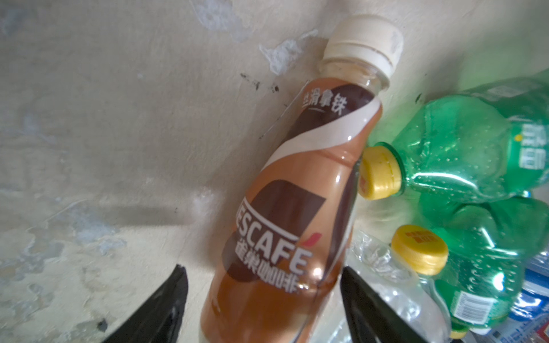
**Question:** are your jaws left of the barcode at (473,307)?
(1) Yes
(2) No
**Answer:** (1) Yes

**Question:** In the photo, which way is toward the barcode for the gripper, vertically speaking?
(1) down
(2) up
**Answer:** (1) down

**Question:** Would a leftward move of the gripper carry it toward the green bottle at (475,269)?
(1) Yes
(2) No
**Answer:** (2) No

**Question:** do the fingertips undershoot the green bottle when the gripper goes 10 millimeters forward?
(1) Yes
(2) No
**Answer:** (1) Yes

